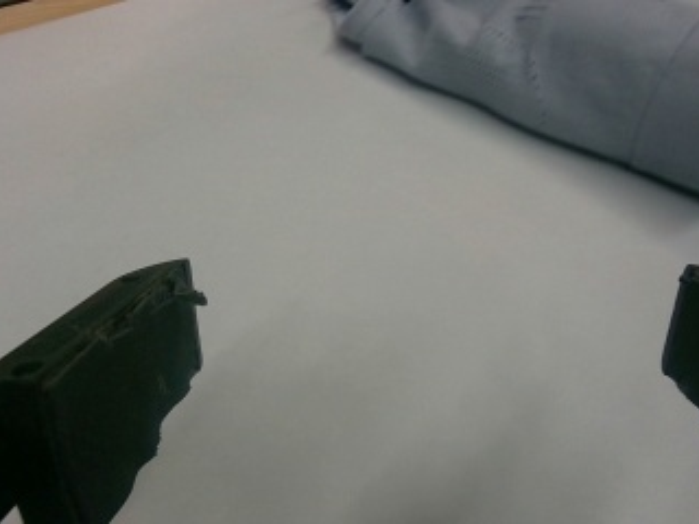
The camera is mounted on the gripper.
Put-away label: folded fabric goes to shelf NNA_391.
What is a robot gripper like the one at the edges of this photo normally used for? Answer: It is used for grasping, holding and moving objects.
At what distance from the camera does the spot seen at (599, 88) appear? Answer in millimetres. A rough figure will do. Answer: 232
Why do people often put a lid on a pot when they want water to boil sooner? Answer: The lid traps heat and steam, so the water warms up faster.
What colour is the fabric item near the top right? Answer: Light greyish blue.
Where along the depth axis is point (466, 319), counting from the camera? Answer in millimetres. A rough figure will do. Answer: 184
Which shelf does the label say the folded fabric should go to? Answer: Shelf NNA_391.
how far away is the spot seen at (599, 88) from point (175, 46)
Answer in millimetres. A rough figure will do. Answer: 268
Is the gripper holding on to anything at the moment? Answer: No, its jaws are open with nothing between them.
